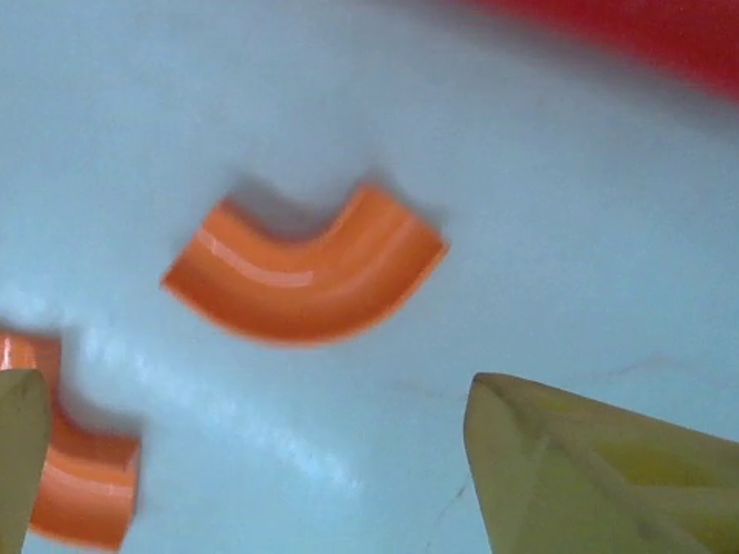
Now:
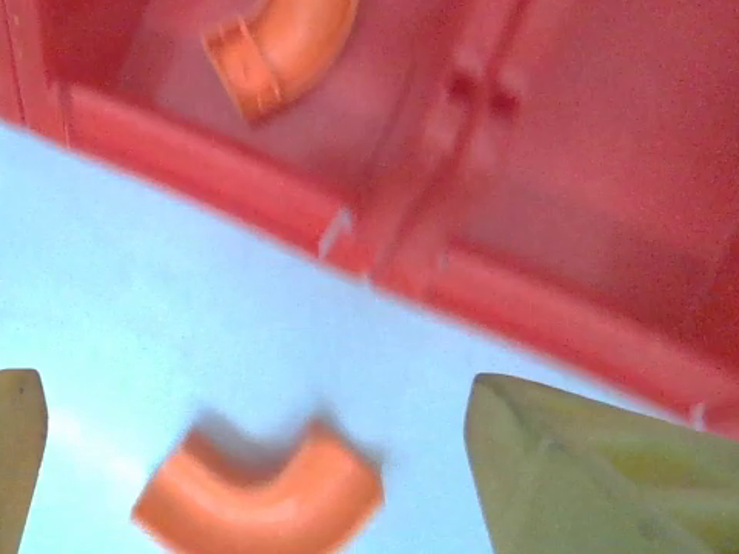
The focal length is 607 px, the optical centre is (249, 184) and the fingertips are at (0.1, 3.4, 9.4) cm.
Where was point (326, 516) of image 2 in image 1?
[377, 278]
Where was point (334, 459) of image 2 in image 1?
[387, 219]
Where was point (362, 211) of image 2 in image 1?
out of view
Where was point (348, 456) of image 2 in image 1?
[404, 216]
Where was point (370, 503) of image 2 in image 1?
[430, 259]
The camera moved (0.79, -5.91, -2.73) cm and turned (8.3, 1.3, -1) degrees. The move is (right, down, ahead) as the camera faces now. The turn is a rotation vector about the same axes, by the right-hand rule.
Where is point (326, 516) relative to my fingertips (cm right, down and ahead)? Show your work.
Match in image 1: (377, 278)
Lens distortion: small
With the camera's turn undone = (377, 278) rotated by (-8.3, -1.3, 1) degrees = (364, 372)
Shift in y = 372 - 516 = -144 px
Pixels from centre = 372 - 184 = 188 px
Depth = (focal length × move down - pixels from centre × move ahead) / shift = (607 × (-5.91) - 188 × (-2.73)) / (-144) = (-3587.37 - (-513.24)) / (-144) = -3074.13 / (-144) = 21.3 cm
Right of the camera = (x - centre x) × depth / focal length = (326 - 249) × 21.3 / 607 = 2.7 cm
Down from the camera = (y - centre y) × depth / focal length = (516 - 184) × 21.3 / 607 = 11.7 cm
Offset = (right, down, depth) - fingertips = (2.7, 11.7, 21.3) - (0.1, 3.4, 9.4) = (2.6, 8.3, 11.9) cm
Between the fingers? no
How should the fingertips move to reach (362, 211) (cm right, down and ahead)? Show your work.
Match in image 1: out of view, so can't triangulate
Depth by eye ≈ 16.9 cm
Right of the camera = (x - centre x) × depth / focal length = (362 - 249) × 16.9 / 607 = 3.1 cm
Down from the camera = (y - centre y) × depth / focal length = (211 - 184) × 16.9 / 607 = 0.8 cm
Offset = (right, down, depth) - fingertips = (3.1, 0.8, 16.9) - (0.1, 3.4, 9.4) = (3.0, -2.6, 7.5) cm
Between the fingers? no
